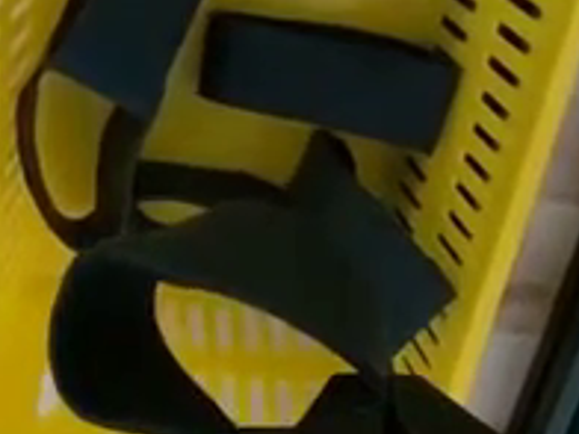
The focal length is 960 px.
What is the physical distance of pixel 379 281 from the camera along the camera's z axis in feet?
0.700

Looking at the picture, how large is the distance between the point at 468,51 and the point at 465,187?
0.097ft

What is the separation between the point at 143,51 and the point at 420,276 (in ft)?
0.257

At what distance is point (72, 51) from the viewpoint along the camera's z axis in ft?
0.597

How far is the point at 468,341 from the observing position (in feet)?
0.688

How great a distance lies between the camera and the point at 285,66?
8.44 inches

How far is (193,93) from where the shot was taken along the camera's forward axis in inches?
9.00

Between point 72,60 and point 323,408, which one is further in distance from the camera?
point 72,60

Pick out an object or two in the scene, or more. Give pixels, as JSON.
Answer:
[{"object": "black clip", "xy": [231, 308]}]

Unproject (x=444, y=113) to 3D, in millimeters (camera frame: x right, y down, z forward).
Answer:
(35, -23, 216)

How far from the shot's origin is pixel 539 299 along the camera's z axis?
0.904 feet

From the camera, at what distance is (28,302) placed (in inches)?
9.41

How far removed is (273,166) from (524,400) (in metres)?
0.115

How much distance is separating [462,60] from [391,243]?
0.043 metres

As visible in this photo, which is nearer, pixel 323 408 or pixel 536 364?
pixel 323 408

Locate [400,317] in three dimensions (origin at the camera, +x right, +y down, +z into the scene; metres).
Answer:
(0.025, 0.023, 0.213)

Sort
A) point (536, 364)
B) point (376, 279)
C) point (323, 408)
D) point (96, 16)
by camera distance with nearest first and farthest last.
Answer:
1. point (323, 408)
2. point (96, 16)
3. point (376, 279)
4. point (536, 364)

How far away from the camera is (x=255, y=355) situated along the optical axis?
24.6 centimetres
